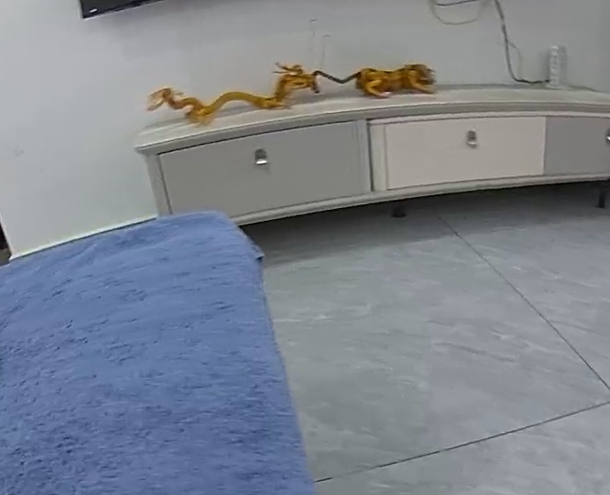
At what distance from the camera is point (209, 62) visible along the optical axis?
157.6 centimetres

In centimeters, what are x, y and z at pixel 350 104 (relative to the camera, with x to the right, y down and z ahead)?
(13.0, -42.9, 151.0)

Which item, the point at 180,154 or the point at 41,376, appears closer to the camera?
the point at 41,376

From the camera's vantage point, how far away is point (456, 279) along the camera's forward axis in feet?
4.37

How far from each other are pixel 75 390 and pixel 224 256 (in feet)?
0.63

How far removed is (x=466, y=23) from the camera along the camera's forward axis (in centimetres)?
166.7

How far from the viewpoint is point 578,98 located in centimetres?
162.6

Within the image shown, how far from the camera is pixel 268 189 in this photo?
1.49m

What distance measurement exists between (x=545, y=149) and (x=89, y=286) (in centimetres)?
155.0

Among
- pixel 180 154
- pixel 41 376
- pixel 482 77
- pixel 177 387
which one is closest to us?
pixel 177 387

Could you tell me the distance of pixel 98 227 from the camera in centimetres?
172.3

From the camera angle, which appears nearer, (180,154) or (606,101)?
(180,154)

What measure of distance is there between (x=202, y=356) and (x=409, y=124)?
128.8 cm

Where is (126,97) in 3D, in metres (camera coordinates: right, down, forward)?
(-0.558, -0.505, 1.570)

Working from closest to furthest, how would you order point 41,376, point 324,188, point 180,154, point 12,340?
point 41,376, point 12,340, point 180,154, point 324,188

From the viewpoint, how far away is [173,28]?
1.51 metres

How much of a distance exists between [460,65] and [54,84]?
1.33 meters

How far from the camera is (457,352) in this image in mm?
1055

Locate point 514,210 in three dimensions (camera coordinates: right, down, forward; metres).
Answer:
(0.716, -0.153, 1.722)

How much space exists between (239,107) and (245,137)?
20.5cm

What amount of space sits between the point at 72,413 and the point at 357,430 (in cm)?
66.2

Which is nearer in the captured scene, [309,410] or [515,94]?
[309,410]

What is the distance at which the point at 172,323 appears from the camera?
0.39 m
